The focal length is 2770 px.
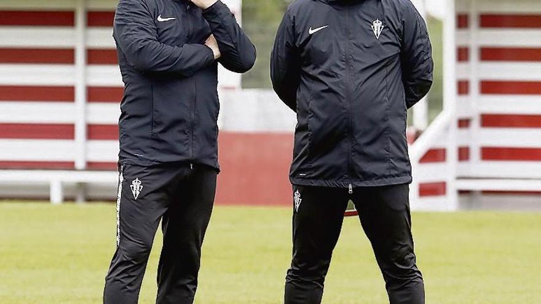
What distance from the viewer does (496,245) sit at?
78.3 feet

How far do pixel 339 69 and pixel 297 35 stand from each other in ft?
1.19

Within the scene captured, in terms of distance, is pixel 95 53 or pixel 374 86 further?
pixel 95 53

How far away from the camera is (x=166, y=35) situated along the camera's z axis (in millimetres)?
13125

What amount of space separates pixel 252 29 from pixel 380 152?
21917mm

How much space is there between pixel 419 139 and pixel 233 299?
14.5 m

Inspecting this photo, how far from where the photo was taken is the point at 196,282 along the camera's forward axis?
13.7 metres

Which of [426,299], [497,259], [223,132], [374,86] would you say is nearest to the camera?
[374,86]

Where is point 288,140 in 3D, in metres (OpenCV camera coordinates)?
(0.20, -0.13, 32.03)

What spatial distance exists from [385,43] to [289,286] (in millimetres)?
1358

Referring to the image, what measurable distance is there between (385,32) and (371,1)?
0.18m

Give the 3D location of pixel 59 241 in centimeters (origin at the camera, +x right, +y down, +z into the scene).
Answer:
(-185, 78, 2428)

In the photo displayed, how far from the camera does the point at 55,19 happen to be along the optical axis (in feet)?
112

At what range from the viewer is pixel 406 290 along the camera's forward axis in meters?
13.0

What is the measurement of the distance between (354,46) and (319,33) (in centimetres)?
19

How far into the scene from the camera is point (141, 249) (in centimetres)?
1287

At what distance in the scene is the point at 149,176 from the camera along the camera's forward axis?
12.9 m

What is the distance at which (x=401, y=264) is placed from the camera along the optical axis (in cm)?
1299

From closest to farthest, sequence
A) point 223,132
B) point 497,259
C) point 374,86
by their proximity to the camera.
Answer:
1. point 374,86
2. point 497,259
3. point 223,132

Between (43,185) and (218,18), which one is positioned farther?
(43,185)

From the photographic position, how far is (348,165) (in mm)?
12617

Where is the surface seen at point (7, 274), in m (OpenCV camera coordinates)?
(-1.91, 0.89, 20.06)
